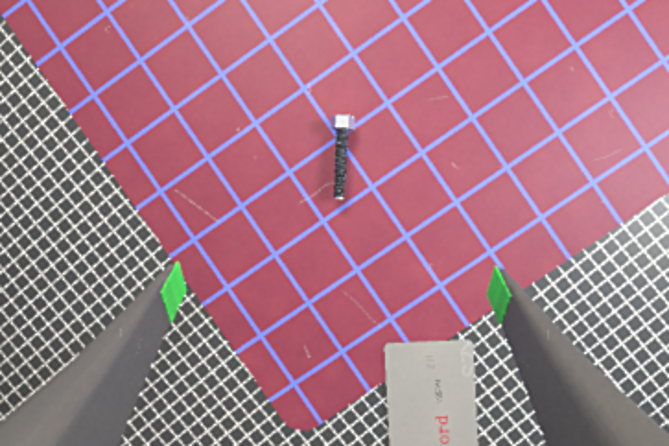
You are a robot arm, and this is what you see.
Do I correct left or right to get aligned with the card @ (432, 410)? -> Right.
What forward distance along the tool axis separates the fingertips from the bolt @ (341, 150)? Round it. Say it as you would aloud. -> Four inches.
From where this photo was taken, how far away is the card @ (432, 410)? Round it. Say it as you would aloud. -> Ten inches.
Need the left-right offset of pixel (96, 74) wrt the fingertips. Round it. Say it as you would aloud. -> Left: six inches.
